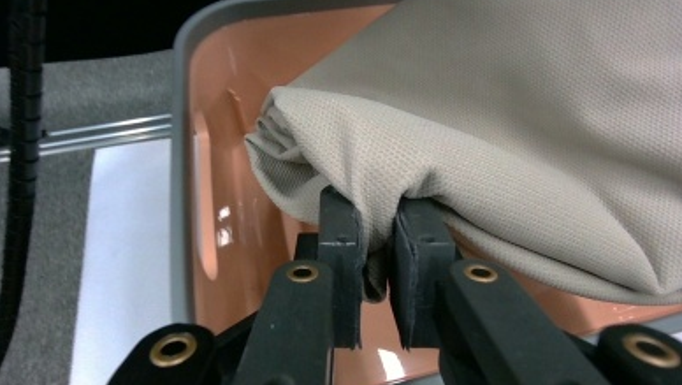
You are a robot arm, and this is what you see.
> What's the depth to pixel (x=519, y=222)? Give it in inches. Digits only.
3.9
> How far away does pixel (x=345, y=20) sit from the point where this was shot? Give it in inches. Digits only.
8.3
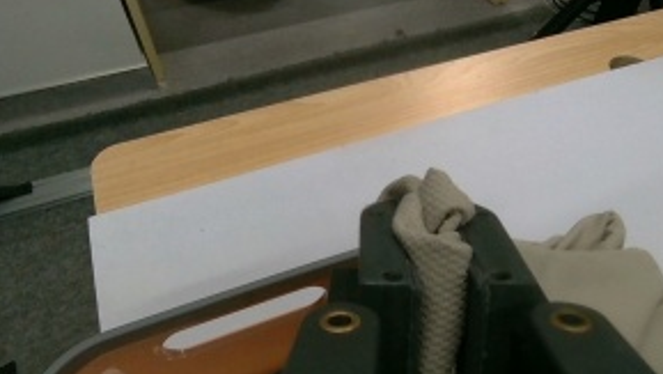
> What's the depth to pixel (x=228, y=347)? Give it in inches. Digits only.
10.2
> How far away does pixel (x=375, y=10) sit from the point where this was shot? Give it in inches. Digits only.
67.2
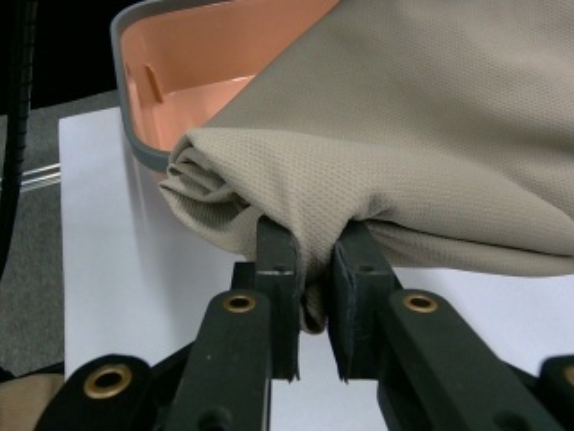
> What's the depth to pixel (x=356, y=325)? Give it in inches. Digits only.
3.1
> How far away does pixel (x=17, y=325) sit from the point where this was shot? Give it in inches. Digits only.
35.7
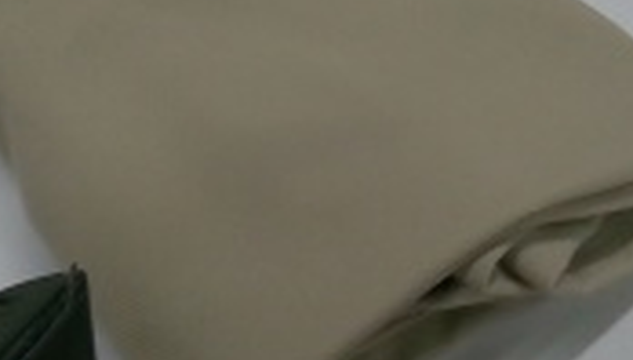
> What's the depth to pixel (x=325, y=1)? Give it in inches. Digits only.
8.1
> How far away does pixel (x=401, y=52) sit from the point where this was shot? Give it in inches. Digits only.
7.5
